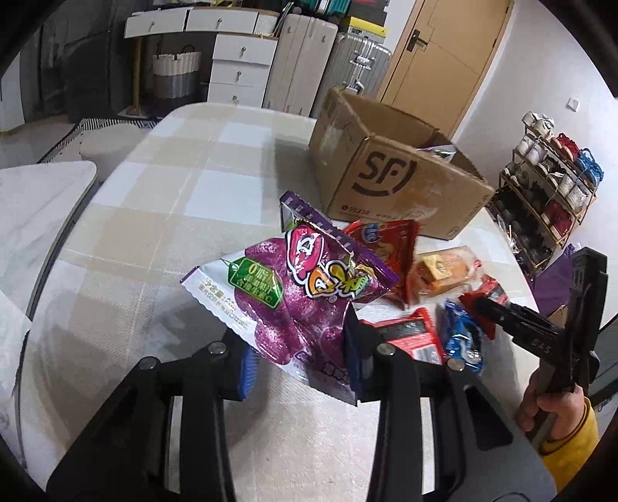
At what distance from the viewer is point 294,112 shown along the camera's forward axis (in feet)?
4.371

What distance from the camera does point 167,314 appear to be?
0.509 ft

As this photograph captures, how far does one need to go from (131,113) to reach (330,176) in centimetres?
179.9

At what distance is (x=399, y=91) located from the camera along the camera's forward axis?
5.464 ft

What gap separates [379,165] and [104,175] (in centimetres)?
103.5

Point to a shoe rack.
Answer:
(548,185)

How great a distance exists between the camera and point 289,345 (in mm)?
98

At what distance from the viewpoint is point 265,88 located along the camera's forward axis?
47.70 inches

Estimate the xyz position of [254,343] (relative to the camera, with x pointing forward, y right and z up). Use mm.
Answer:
(89, -20, -40)

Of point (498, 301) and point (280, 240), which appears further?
point (498, 301)

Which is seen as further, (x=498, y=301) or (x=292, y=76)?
(x=292, y=76)

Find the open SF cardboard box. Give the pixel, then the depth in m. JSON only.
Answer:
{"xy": [389, 181], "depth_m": 0.226}

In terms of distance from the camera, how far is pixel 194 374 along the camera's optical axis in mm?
63

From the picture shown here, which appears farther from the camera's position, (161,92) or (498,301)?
(161,92)

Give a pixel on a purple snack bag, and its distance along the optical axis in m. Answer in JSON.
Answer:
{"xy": [293, 293], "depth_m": 0.108}

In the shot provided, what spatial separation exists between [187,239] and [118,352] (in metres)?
0.121

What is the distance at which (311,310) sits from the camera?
0.356 feet

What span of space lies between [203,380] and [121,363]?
123mm

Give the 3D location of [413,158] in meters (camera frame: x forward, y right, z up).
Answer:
(0.206, 0.107, 0.084)

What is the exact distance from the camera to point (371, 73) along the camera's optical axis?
111.9 cm
